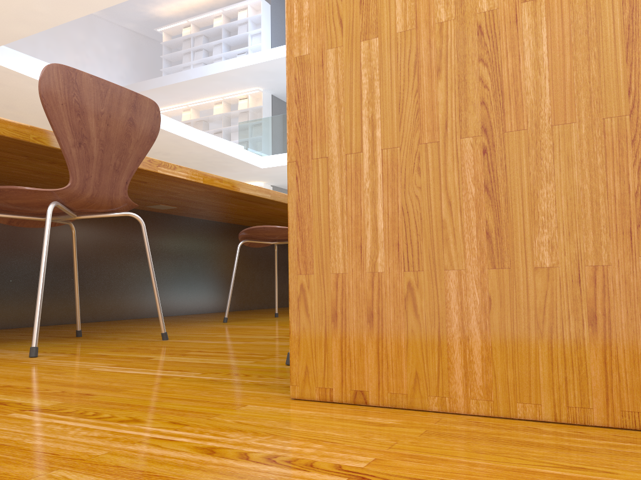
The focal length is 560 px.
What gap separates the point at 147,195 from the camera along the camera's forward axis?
2441 millimetres

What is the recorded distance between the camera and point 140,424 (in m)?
0.60

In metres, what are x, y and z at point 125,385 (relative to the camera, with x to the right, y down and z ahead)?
(-0.30, 0.22, 0.85)

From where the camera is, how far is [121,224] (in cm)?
273

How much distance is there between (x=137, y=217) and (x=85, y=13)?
15.5 feet

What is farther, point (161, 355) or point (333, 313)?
point (161, 355)

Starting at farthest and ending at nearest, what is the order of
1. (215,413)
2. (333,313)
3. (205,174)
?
1. (205,174)
2. (333,313)
3. (215,413)

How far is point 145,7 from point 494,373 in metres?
14.2

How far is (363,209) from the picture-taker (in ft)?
2.25

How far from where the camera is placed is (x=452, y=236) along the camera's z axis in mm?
632

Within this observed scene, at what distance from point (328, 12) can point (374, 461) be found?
21.8 inches

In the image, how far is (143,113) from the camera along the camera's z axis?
5.13ft

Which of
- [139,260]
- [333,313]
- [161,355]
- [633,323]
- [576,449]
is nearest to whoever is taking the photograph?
[576,449]

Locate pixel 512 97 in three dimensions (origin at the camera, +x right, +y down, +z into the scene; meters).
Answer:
(0.21, -0.16, 0.61)

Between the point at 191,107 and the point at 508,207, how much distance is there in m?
12.9

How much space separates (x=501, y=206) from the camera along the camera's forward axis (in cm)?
61

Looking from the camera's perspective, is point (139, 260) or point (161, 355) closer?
point (161, 355)

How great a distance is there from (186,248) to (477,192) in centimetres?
269

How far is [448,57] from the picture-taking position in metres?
0.65

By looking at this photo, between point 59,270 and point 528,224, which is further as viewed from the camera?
point 59,270

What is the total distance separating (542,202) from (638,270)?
113 millimetres

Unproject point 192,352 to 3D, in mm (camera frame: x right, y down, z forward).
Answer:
(-294, 258, 1276)

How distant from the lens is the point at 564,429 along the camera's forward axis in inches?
21.6
